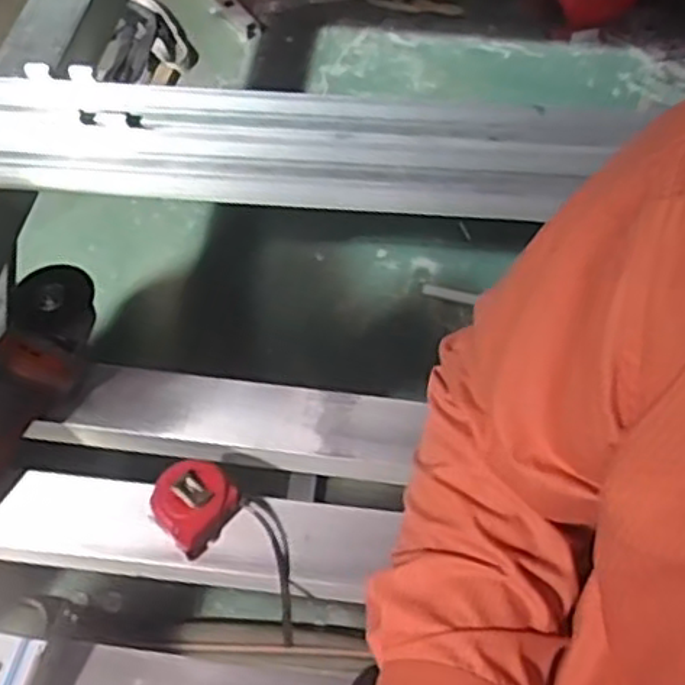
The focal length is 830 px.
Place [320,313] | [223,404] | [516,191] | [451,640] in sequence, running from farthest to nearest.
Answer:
[320,313] → [516,191] → [223,404] → [451,640]

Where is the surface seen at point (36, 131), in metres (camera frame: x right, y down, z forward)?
(-0.398, -0.275, 1.060)

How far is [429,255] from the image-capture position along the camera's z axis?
1.67 metres

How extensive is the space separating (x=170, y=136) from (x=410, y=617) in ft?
2.63

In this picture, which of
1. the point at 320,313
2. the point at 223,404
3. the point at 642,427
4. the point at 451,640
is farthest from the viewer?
the point at 320,313

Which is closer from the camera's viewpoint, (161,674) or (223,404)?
(161,674)

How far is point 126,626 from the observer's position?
1287mm

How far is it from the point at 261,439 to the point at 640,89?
175.7 centimetres

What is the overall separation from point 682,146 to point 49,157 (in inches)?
36.80

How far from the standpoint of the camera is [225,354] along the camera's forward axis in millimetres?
1560

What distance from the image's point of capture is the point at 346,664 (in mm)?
1225

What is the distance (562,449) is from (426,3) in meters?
2.10

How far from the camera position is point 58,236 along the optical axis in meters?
1.69

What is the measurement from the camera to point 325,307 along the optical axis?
1.61 m

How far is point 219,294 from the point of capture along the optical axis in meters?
1.56

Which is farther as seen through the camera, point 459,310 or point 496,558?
point 459,310

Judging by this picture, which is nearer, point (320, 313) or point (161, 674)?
point (161, 674)

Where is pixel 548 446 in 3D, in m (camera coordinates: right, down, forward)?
(0.088, 0.044, 0.355)

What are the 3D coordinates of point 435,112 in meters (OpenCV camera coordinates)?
(0.121, -0.301, 1.059)

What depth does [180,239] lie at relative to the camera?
1760 millimetres

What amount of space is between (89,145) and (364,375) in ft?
2.46

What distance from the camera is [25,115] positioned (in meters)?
1.07

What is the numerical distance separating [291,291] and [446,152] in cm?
63.8
